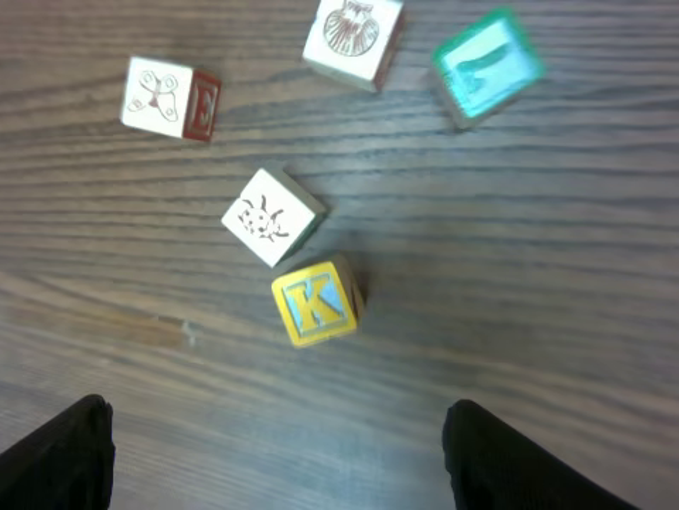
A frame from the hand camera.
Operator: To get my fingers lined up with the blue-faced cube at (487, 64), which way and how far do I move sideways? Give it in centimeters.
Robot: Right by 6.9 centimeters.
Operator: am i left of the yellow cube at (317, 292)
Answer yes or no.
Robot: Yes.
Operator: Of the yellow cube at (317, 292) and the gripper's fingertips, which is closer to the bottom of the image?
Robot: The gripper's fingertips.
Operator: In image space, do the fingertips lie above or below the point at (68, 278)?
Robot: Below.
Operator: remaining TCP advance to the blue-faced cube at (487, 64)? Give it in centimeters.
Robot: ~10.2 centimeters.
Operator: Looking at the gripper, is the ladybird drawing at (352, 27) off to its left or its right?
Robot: Right.
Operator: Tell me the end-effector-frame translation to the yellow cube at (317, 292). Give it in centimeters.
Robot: Right by 1.1 centimeters; down by 2.2 centimeters; forward by 9.4 centimeters.
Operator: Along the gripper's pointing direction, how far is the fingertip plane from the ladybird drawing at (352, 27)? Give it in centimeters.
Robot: ~12.0 centimeters.
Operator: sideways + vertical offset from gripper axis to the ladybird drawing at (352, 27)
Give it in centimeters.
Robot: Right by 2.3 centimeters; up by 7.7 centimeters.
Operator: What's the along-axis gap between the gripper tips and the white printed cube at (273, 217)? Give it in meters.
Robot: ~0.108 meters.
